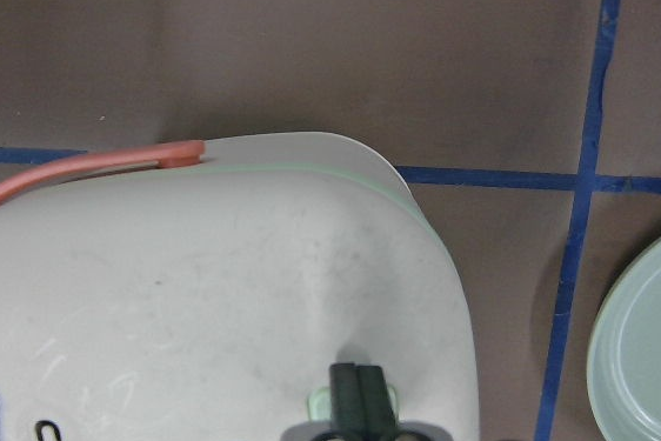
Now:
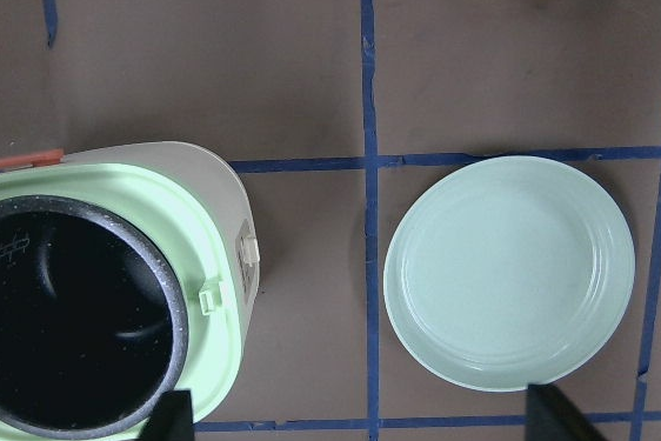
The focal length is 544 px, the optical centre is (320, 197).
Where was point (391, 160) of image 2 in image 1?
[613, 182]
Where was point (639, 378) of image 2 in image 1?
out of view
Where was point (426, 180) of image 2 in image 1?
[658, 214]
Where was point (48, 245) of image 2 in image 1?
hidden
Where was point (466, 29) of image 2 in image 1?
out of view
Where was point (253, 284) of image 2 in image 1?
hidden
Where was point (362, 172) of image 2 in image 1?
[571, 195]
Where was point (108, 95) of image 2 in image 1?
[238, 63]
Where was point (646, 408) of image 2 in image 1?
out of view
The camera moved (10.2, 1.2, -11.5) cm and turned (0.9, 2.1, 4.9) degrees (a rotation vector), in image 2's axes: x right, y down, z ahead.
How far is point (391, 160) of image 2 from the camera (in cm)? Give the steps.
Same point in image 1: (613, 182)
Lens distortion: small
Corrected for the turn = (613, 182) rotated by (-0.9, -2.1, -4.9) degrees = (586, 167)
Parallax in x = 586 - 391 = 195 px
Pixels from centre = 586 - 320 = 266 px
Depth = (focal length * move right - pixels from centre * move ahead) / parallax = (544 * 10.2 - 266 * (-11.5)) / 195 = (5548.8 - (-3059)) / 195 = 8607.8 / 195 = 44.1 cm
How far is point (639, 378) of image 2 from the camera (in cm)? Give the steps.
Same point in image 1: out of view, so can't triangulate
Estimated depth ~ 48.3 cm
